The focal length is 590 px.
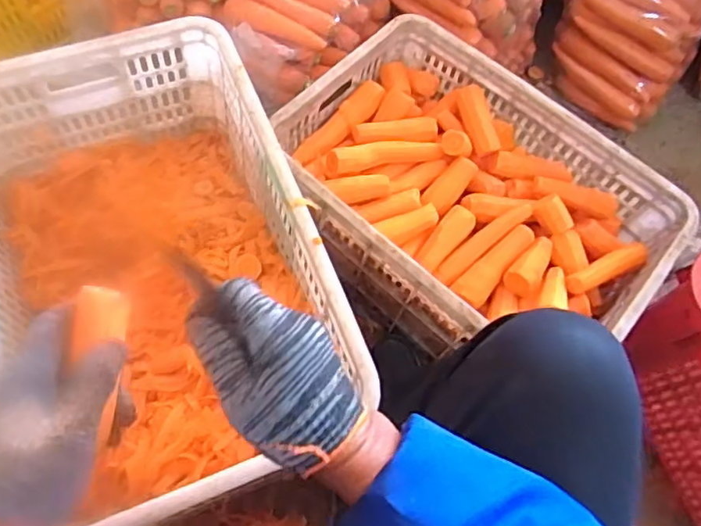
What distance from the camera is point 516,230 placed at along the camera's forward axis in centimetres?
86.1

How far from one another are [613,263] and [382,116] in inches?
16.07

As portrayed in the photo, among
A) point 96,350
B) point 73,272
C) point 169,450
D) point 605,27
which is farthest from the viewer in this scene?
point 605,27

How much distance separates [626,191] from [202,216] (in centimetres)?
66.7

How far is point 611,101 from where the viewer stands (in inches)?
48.98

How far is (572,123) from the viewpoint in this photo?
87.7 cm

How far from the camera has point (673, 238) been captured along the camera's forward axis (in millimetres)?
849

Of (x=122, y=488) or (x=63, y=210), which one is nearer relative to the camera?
(x=122, y=488)

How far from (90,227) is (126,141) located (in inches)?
6.30

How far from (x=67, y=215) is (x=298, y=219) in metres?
0.48

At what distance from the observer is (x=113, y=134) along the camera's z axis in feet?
3.17

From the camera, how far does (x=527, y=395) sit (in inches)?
20.22

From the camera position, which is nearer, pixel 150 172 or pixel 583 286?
pixel 583 286

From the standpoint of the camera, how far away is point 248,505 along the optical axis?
33.42 inches

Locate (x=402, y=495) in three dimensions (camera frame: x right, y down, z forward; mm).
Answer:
(29, 138, 373)

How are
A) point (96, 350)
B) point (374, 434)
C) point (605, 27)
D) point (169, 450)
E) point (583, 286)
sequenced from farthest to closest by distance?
1. point (605, 27)
2. point (583, 286)
3. point (169, 450)
4. point (374, 434)
5. point (96, 350)

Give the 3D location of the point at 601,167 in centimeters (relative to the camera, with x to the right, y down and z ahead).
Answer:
(37.7, -14.9, 90.9)

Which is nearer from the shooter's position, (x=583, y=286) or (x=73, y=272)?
(x=583, y=286)

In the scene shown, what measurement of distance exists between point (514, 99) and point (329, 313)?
1.576 feet

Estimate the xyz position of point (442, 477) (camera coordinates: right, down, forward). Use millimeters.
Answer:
(56, 134, 392)

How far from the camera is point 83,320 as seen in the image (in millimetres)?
366

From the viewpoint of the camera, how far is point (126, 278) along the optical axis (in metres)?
0.94

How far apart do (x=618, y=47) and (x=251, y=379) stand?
113.4 cm
